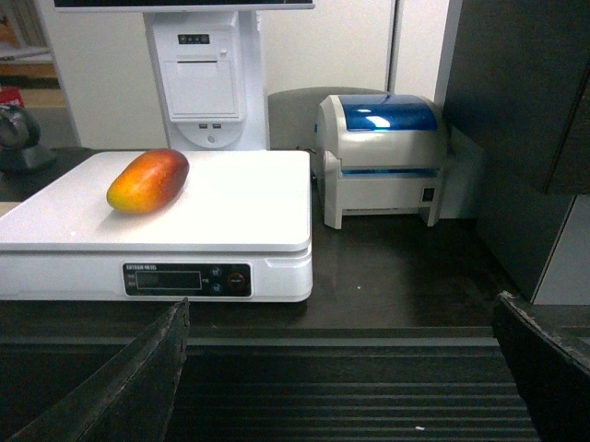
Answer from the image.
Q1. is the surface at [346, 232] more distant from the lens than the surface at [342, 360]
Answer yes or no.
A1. Yes

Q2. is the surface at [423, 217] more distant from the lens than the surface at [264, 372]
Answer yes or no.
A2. Yes

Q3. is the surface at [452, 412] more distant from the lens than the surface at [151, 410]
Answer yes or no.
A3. Yes

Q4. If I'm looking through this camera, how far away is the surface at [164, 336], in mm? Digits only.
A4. 84

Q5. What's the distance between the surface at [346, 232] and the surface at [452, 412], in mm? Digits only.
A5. 273

